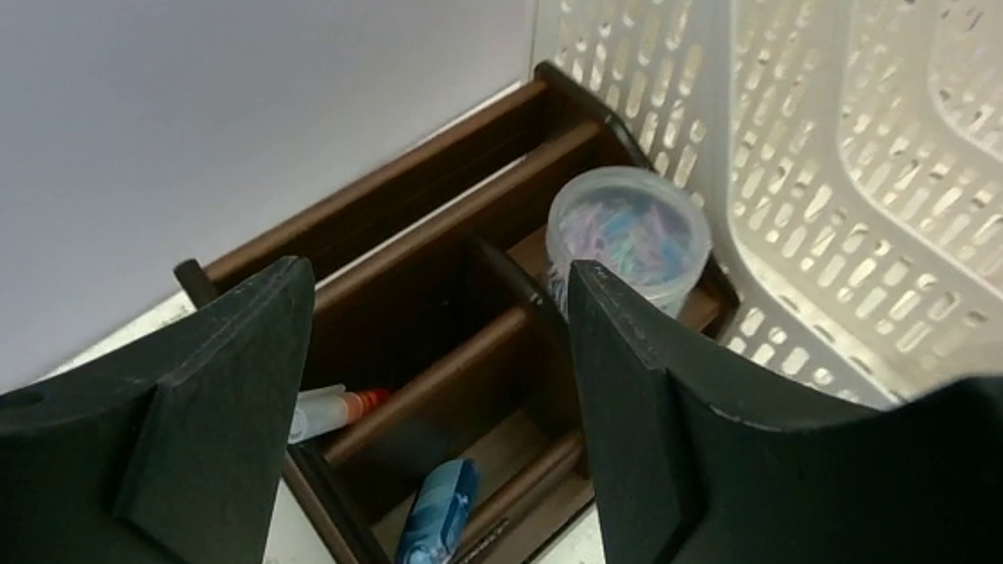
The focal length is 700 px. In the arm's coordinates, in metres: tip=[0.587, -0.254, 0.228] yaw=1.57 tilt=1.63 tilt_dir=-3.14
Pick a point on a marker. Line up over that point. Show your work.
Marker: pixel (446, 500)
Going straight down, the gripper lands at: (458, 513)
Gap right in the image ≈ -0.004 m
Gap up in the image ≈ 0.006 m
Image right, in the arm's axes = (cos(yaw), sin(yaw)) = (cos(1.57), sin(1.57)) = (0.001, 1.000)
Image up, in the arm's axes = (-sin(yaw), cos(yaw)) = (-1.000, 0.001)
Move = gap right · image right + gap up · image up = -0.004 · (0.001, 1.000) + 0.006 · (-1.000, 0.001) = (-0.006, -0.004) m
Goal = tip + move = (0.587, -0.254) + (-0.006, -0.004) = (0.581, -0.258) m
Length of the move = √((-0.006)² + (-0.004)²) = 0.007 m
Already lined up (within 0.02 m)? 0.007 < 0.02, so yes
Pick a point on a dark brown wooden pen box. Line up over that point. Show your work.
Dark brown wooden pen box: pixel (446, 321)
Going straight down, the gripper lands at: (458, 513)
Gap right in the image ≈ -0.005 m
Gap up in the image ≈ 0.080 m
Image right, in the arm's axes = (cos(yaw), sin(yaw)) = (cos(1.57), sin(1.57)) = (0.001, 1.000)
Image up, in the arm's axes = (-sin(yaw), cos(yaw)) = (-1.000, 0.001)
Move = gap right · image right + gap up · image up = -0.005 · (0.001, 1.000) + 0.080 · (-1.000, 0.001) = (-0.080, -0.005) m
Goal = tip + move = (0.587, -0.254) + (-0.080, -0.005) = (0.507, -0.259) m
Length of the move = √((-0.080)² + (-0.005)²) = 0.080 m
Already lined up (within 0.02 m)? 0.080 ≥ 0.02, so no
